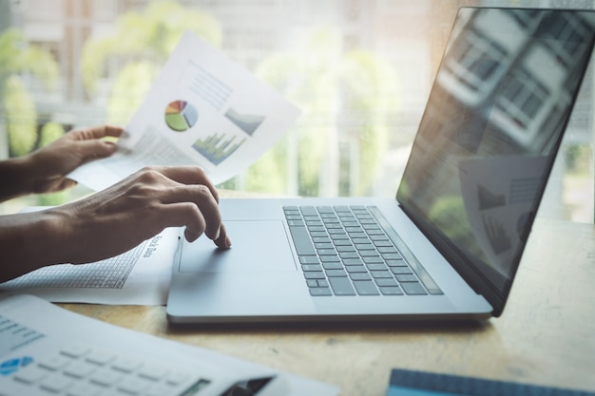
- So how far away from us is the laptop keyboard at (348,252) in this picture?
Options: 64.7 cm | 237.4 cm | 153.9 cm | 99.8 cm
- 99.8 cm
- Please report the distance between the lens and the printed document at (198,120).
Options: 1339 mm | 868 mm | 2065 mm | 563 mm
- 1339 mm
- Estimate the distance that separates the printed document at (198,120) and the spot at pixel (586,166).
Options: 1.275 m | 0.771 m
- 0.771 m
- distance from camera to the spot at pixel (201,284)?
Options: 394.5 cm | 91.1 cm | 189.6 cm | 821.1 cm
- 91.1 cm
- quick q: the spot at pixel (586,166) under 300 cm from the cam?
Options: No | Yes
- Yes
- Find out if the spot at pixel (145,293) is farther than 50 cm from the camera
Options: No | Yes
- Yes
